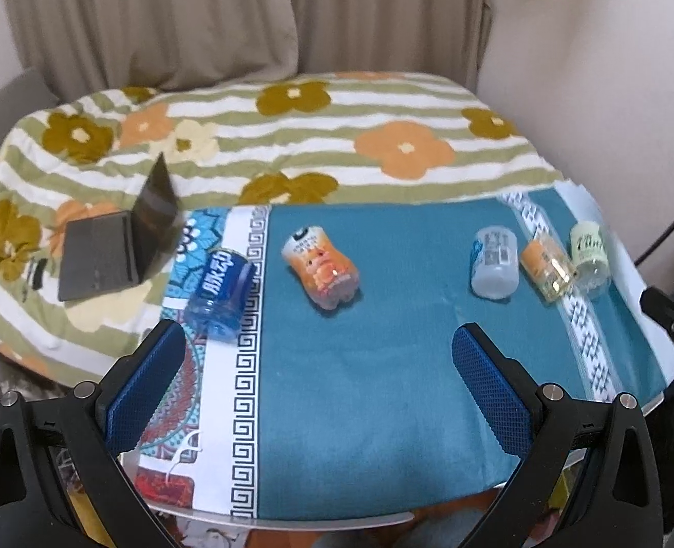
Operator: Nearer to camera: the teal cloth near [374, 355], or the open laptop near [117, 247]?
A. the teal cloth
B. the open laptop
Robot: A.
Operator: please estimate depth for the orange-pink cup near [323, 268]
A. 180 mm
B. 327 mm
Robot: B.
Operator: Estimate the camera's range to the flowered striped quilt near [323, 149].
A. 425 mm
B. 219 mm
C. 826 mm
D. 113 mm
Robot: C.
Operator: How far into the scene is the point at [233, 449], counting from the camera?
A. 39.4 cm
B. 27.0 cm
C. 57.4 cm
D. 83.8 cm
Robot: B.
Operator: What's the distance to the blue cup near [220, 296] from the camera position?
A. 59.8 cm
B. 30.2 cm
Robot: B.
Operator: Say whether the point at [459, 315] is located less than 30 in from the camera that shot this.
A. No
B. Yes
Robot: B.
